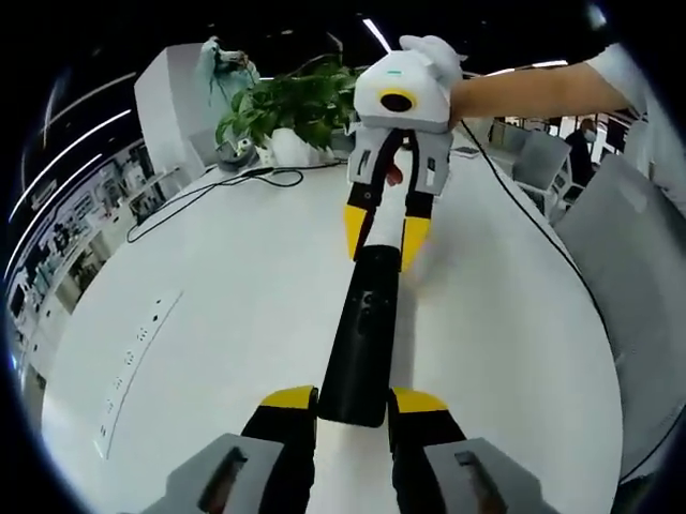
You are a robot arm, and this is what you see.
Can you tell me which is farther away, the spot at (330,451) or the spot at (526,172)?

the spot at (526,172)

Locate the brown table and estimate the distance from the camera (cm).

I can't find the brown table in this picture.

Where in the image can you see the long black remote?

(364,332)

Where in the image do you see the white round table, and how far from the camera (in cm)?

(214,278), 26.8 centimetres

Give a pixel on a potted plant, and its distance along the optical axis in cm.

(295,102), 38.6 centimetres

